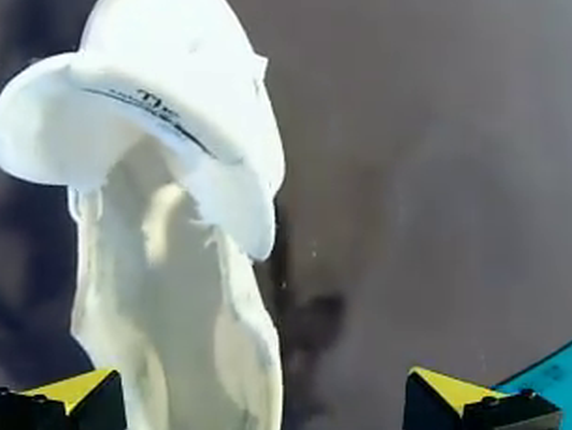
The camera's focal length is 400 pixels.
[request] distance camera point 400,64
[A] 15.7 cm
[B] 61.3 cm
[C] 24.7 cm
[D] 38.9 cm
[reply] C
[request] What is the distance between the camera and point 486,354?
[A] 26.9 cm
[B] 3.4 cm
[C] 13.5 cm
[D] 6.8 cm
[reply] A
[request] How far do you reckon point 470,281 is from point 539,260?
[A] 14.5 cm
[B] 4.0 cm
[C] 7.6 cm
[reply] C
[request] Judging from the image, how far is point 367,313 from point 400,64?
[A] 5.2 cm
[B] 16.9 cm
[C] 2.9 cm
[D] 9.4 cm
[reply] B
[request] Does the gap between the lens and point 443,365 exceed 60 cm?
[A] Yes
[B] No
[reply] B
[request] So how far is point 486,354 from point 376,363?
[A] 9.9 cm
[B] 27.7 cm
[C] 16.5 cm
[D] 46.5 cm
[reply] A
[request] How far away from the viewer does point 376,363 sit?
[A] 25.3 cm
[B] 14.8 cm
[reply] A
